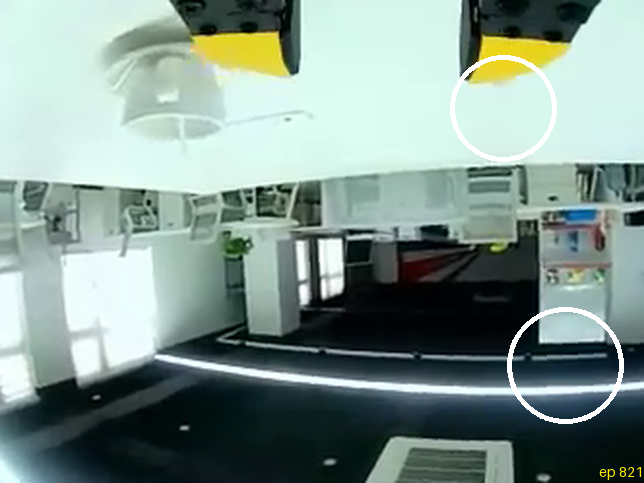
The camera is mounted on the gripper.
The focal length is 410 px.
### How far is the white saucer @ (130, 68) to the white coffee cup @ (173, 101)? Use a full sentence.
Between the white saucer @ (130, 68) and the white coffee cup @ (173, 101), the distance is 0.2 ft.

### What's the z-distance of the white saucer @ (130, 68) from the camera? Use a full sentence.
The distance between the lens and the white saucer @ (130, 68) is 1.1 ft.

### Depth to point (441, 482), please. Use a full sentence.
From where the picture was taken, point (441, 482) is about 7.1 ft away.

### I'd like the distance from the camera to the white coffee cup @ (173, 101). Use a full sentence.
The estimated depth of the white coffee cup @ (173, 101) from the camera is 1.0 ft.

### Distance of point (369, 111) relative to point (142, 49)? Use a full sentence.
Taking depth into account, point (142, 49) and point (369, 111) are 1.2 ft apart.

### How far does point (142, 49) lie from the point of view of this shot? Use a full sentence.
Point (142, 49) sits 1.0 ft from the camera.

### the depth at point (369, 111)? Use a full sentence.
The estimated depth of point (369, 111) from the camera is 1.9 ft.

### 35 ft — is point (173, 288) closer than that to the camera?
Yes.

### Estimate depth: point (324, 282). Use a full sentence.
The z-distance from the camera to point (324, 282) is 19.2 ft.

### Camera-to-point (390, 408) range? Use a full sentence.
Point (390, 408) is at a depth of 11.8 ft.

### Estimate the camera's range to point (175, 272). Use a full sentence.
The camera sees point (175, 272) at a depth of 19.8 ft.

